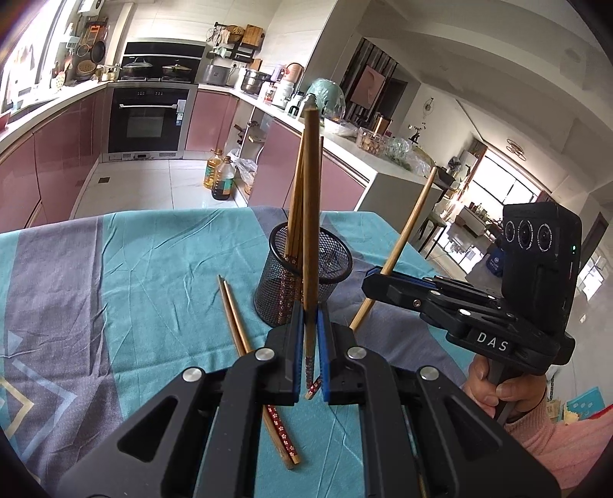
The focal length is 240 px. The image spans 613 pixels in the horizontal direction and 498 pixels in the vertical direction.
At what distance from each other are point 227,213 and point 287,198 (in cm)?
80.5

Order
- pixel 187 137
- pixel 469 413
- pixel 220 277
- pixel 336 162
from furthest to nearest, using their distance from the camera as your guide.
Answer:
1. pixel 187 137
2. pixel 336 162
3. pixel 220 277
4. pixel 469 413

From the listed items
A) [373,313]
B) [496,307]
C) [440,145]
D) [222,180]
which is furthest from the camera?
[440,145]

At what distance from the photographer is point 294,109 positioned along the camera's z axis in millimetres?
1185

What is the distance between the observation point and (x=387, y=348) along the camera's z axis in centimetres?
27.8

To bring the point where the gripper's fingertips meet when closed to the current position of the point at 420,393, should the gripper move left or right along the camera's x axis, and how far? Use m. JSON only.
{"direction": "right", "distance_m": 0.035}

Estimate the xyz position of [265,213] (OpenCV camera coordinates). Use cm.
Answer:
(-7.3, -5.8, 39.4)

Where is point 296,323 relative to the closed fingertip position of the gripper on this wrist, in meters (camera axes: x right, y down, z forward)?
(-0.005, -0.003, -0.034)

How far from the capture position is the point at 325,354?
3.09 inches

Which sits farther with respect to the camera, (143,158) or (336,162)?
(143,158)

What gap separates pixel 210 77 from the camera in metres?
1.640

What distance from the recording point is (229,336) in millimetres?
220

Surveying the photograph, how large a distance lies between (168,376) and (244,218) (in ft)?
0.864

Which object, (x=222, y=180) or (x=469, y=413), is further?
(x=222, y=180)

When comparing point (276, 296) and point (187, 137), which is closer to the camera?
point (276, 296)

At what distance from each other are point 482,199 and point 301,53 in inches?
225.25

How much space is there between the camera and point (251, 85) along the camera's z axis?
159.5 centimetres

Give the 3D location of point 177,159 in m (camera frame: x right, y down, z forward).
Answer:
(-1.287, -0.863, 1.940)

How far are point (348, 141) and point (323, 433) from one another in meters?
1.087

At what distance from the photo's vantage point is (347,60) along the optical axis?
250.6cm

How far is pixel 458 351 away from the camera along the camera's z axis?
1.023 feet

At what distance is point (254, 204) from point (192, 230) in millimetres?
1190

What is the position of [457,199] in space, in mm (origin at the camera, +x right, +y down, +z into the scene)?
(3886, -1265, 5215)

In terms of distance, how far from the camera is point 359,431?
0.180 metres

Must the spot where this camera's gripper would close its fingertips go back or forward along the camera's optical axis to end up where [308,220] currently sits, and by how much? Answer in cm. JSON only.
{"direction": "back", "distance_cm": 3.8}

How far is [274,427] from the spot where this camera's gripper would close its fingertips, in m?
0.128

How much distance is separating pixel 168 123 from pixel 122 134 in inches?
18.23
